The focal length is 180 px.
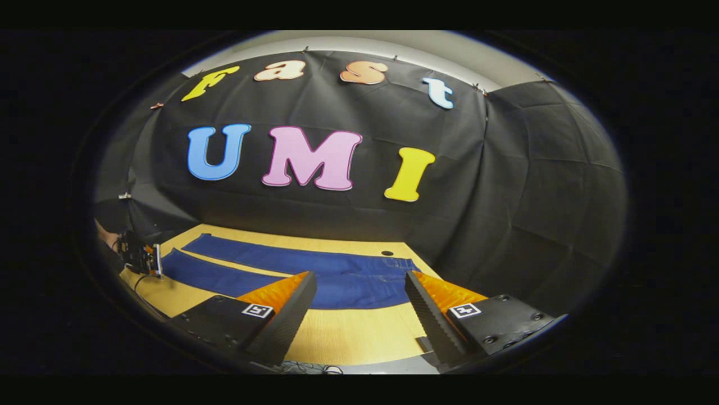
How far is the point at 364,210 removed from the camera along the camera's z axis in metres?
0.745

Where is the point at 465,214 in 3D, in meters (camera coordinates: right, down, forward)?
(0.580, 0.047, 0.866)

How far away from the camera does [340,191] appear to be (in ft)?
2.273

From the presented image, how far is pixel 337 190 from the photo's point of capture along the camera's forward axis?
2.263ft

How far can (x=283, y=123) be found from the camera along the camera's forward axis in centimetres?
55.1

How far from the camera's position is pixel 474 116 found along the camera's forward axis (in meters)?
0.694

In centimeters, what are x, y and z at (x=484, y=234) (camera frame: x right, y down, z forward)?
(70.1, 17.5, 83.0)

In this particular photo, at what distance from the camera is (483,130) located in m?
0.724

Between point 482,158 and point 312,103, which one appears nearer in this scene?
point 312,103

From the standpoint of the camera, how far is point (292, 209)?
0.684 metres

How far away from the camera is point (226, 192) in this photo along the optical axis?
59.2cm

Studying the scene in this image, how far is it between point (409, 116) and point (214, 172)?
846 mm

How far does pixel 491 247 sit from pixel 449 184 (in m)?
0.498

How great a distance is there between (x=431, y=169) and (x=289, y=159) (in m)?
0.592

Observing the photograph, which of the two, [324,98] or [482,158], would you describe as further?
[482,158]

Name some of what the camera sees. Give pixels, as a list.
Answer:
- jeans (314, 269)
- desk (359, 337)
- waist (393, 264)

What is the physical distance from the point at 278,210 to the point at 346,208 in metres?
0.281
